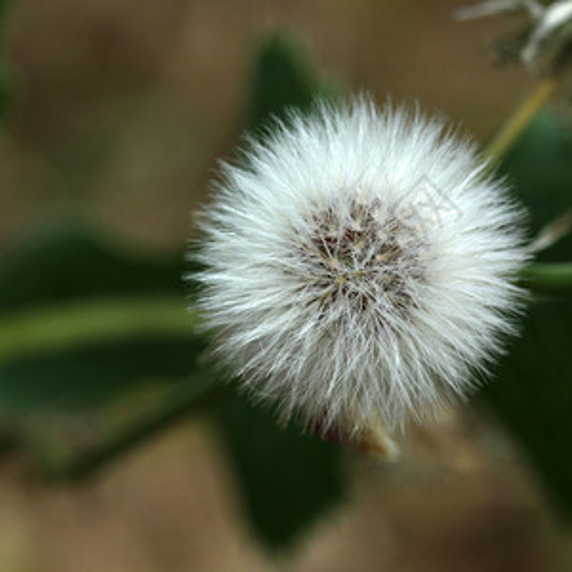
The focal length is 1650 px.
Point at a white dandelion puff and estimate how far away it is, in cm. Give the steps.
Location: (359, 265)
Opposite edges: (302, 418), (416, 113)
Span in the image = sqrt((416 - 302)^2 + (418 - 113)^2) = 326 px
Actual span: about 2.3 cm
Depth = focal length * actual span / span in the image = 1650 * 2.3 / 326 = 11.6 cm
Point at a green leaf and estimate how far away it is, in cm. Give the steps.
Location: (254, 435)
Opposite edges: (277, 35), (281, 546)
Span in the image = sqrt((281 - 277)^2 + (546 - 35)^2) = 511 px
Actual span: about 5.5 cm
Depth = focal length * actual span / span in the image = 1650 * 5.5 / 511 = 17.8 cm
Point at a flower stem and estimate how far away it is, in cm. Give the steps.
Location: (142, 426)
Opposite edges: (54, 479), (222, 378)
Span in the image = sqrt((222 - 54)^2 + (479 - 378)^2) = 196 px
Actual span: about 1.6 cm
Depth = focal length * actual span / span in the image = 1650 * 1.6 / 196 = 13.5 cm
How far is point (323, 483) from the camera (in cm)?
17.8
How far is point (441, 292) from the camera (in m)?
0.115
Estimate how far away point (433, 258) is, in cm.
11.6
